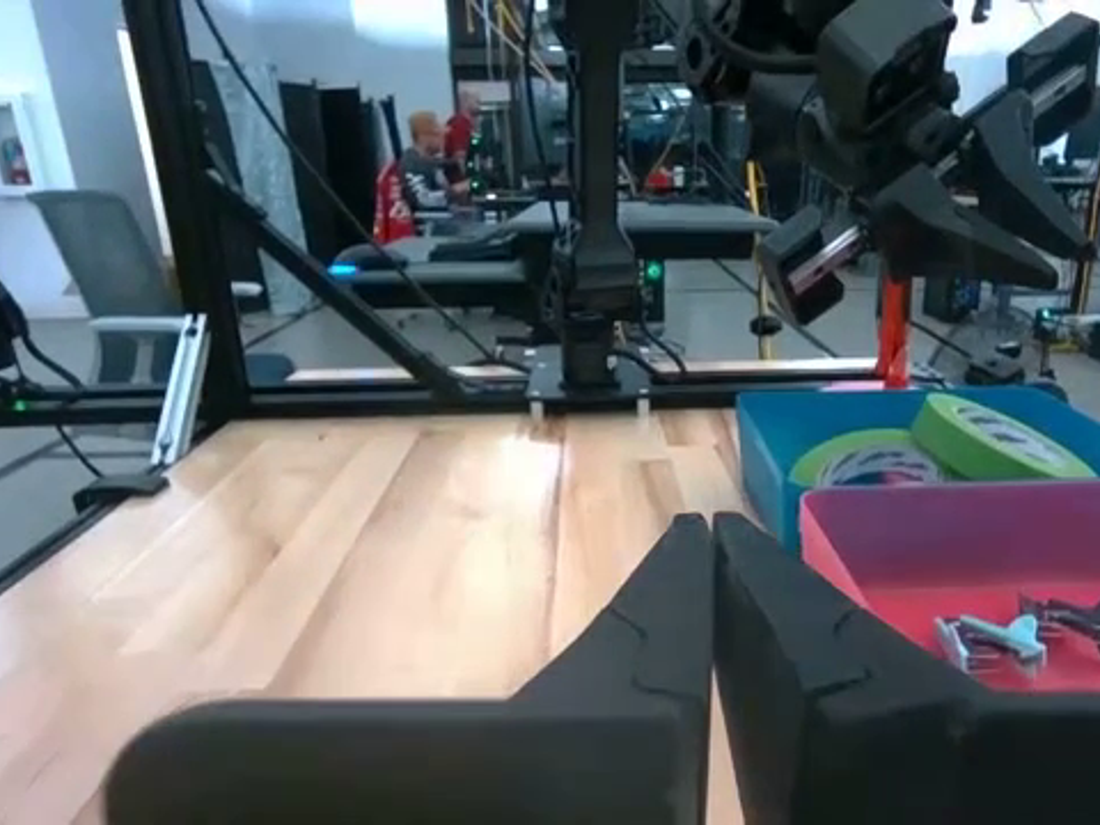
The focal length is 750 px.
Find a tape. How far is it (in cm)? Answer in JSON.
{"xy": [972, 436], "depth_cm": 47.3}
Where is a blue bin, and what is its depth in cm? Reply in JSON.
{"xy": [789, 420], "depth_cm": 59.5}
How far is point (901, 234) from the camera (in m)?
0.338
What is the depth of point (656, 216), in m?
1.347
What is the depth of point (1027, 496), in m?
0.433
